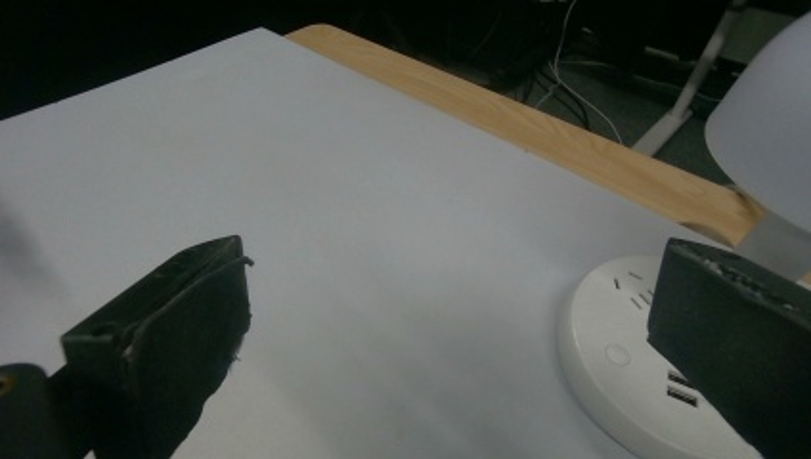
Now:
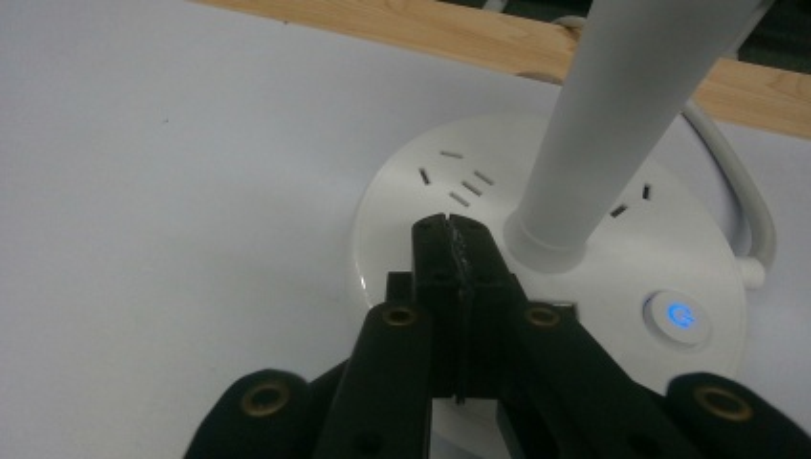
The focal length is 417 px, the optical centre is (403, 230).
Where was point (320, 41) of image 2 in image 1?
[548, 170]
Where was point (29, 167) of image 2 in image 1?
[379, 211]
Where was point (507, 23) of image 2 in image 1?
[687, 180]
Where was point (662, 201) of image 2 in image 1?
hidden
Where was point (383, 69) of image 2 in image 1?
[588, 200]
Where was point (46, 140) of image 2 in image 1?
[387, 197]
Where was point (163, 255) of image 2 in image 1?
[448, 281]
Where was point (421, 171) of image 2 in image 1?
[615, 280]
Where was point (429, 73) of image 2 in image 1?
[621, 210]
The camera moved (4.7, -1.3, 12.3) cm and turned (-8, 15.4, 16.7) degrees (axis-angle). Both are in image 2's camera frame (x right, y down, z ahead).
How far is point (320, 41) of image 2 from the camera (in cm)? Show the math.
In image 1: (548, 170)
Lens distortion: small
Without the rotation = (548, 170) rotated by (8, -15.4, -16.7) degrees = (404, 91)
Shift in x = 404 - 320 = 84 px
Pixels from centre = 404 - 403 = 1 px
Depth = (focal length * move right - pixels from centre * move ahead) / shift = (417 * 4.7 - 1 * 12.3) / 84 = (1959.9 - 12.3) / 84 = 1947.6 / 84 = 23.2 cm
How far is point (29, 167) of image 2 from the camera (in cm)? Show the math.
In image 1: (379, 211)
Lens distortion: small
Without the rotation = (379, 211) rotated by (8, -15.4, -16.7) degrees = (248, 175)
Shift in x = 248 - 29 = 219 px
Pixels from centre = 248 - 403 = -155 px
Depth = (focal length * move right - pixels from centre * move ahead) / shift = (417 * 4.7 - (-155) * 12.3) / 219 = (1959.9 - (-1906.5)) / 219 = 3866.4 / 219 = 17.7 cm
